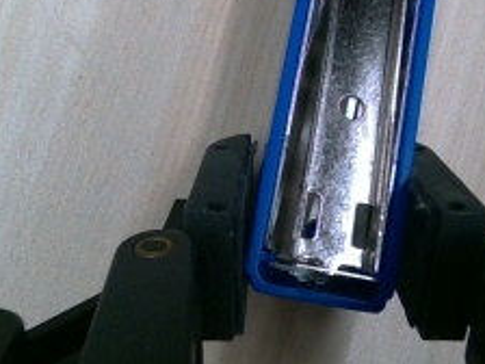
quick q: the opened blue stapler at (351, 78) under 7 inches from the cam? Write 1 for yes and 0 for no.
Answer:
1
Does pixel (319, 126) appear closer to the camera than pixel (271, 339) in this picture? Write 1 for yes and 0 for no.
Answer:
1
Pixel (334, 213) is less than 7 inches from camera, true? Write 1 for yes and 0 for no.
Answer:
1
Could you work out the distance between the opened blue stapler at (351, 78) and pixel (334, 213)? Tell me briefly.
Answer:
I get 1.0 inches.
